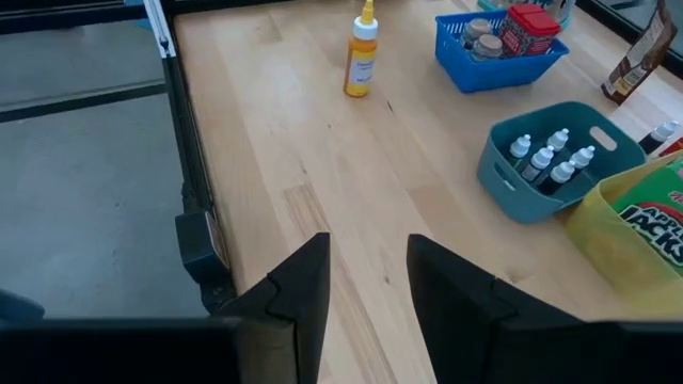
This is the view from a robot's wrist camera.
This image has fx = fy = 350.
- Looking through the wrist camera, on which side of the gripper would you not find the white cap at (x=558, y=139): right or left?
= left
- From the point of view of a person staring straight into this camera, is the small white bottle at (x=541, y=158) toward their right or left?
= left
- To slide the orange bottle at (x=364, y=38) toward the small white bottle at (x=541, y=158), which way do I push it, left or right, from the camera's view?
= right
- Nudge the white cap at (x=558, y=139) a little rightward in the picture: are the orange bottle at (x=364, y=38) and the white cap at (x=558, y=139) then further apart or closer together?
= further apart
